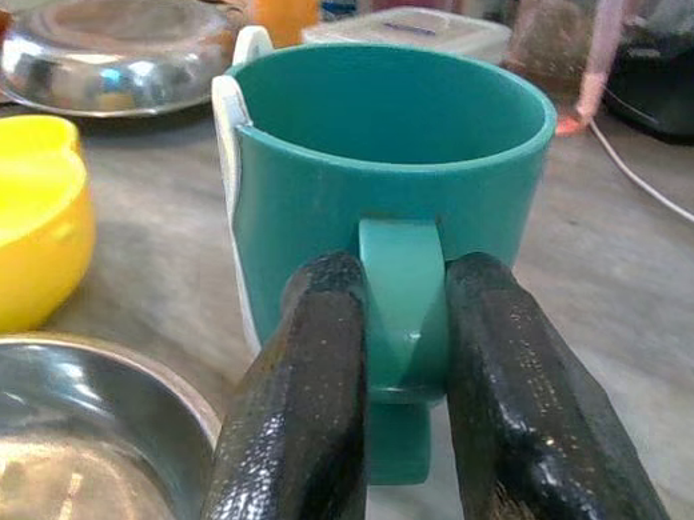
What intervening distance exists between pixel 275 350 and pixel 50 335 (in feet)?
0.436

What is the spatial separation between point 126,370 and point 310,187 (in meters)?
0.096

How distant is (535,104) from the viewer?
13.9 cm

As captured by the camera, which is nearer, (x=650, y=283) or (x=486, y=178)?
(x=486, y=178)

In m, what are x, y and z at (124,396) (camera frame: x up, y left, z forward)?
(-0.040, 0.065, 0.161)

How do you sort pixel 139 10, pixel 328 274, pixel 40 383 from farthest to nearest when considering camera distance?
pixel 139 10 > pixel 40 383 > pixel 328 274

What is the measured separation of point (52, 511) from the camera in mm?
151

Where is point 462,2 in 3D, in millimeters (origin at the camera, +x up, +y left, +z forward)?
(245, -109, 504)

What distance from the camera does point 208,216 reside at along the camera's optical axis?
0.287m

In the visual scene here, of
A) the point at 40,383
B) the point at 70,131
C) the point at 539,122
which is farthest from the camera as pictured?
the point at 70,131

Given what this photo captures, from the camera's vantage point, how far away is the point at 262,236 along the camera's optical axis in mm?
124

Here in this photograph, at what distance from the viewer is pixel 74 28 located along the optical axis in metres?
0.378

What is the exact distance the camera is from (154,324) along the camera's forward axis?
0.219 m

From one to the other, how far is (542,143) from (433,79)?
6.2 centimetres

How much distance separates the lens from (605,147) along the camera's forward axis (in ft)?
1.223

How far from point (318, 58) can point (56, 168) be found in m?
0.137

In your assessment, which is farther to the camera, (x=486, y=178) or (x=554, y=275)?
(x=554, y=275)

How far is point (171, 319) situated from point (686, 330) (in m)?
0.217

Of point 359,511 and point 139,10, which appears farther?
point 139,10

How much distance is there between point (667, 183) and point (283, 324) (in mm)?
337

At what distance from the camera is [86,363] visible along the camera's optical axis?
6.53 inches

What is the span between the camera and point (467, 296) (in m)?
0.080

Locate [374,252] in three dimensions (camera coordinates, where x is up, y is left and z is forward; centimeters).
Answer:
(0.1, -0.5, 9.5)
